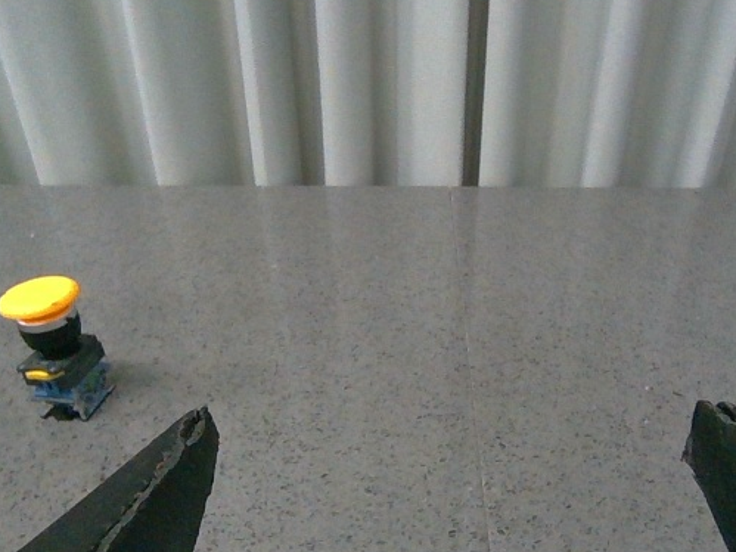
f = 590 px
The spot at (151, 22) is at a depth of 620 millimeters.
The yellow button located at (53, 346) is at a depth of 319 millimeters.
The spot at (649, 399) is at a depth of 341 millimeters.
The spot at (103, 117) is at a depth of 705 millimeters.
The spot at (15, 447) is at a depth of 320 millimeters.
The spot at (136, 511) is at a depth of 73 millimeters.
From the lens, the spot at (275, 18) is about 631 millimeters away.
